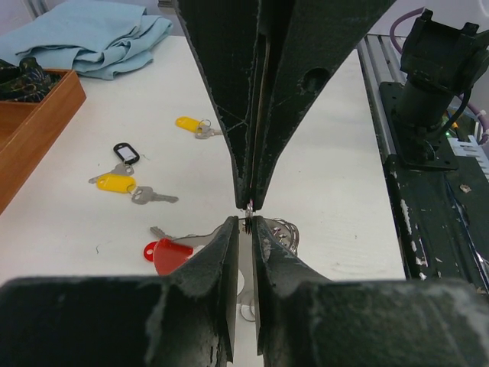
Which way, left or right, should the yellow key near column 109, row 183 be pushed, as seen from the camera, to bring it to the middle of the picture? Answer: Right.
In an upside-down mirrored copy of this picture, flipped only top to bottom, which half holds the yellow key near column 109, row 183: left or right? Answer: Left.
